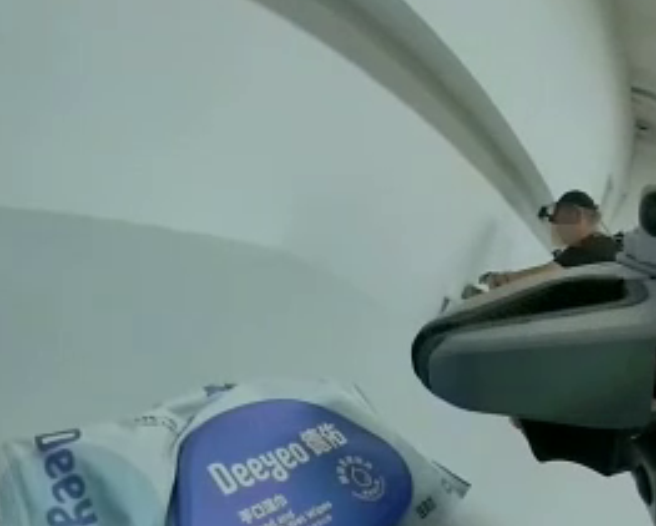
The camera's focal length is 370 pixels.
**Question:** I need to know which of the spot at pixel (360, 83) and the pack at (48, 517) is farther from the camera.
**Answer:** The spot at pixel (360, 83).

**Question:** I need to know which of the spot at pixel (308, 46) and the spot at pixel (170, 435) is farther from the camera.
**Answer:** The spot at pixel (308, 46).

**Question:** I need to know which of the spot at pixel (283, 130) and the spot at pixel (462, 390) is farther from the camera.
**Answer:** The spot at pixel (283, 130).

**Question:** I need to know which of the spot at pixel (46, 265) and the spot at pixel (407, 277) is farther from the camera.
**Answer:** The spot at pixel (407, 277).

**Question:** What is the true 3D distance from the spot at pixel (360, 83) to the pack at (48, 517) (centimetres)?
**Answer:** 119.1 cm.

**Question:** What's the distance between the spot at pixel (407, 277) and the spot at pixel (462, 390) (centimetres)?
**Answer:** 150.5 cm.

